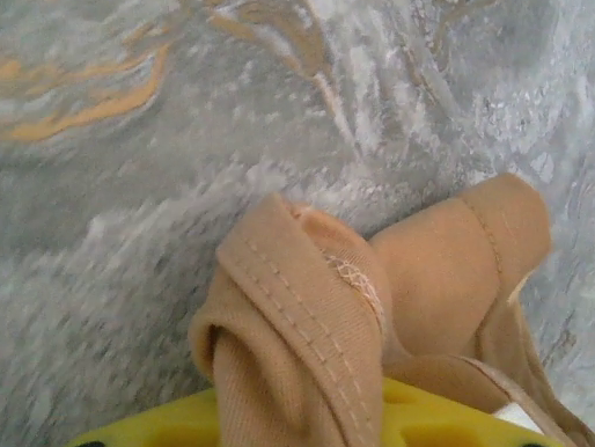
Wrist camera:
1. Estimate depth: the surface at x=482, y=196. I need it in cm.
roughly 12.9 cm
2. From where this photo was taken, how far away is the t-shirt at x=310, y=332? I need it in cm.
roughly 6.4 cm
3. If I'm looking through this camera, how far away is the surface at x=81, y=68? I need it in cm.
roughly 7.5 cm
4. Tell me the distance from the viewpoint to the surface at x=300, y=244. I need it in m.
roughly 0.074 m
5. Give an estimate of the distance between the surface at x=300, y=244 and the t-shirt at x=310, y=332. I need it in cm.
roughly 1.5 cm
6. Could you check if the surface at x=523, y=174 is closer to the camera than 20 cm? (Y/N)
Y
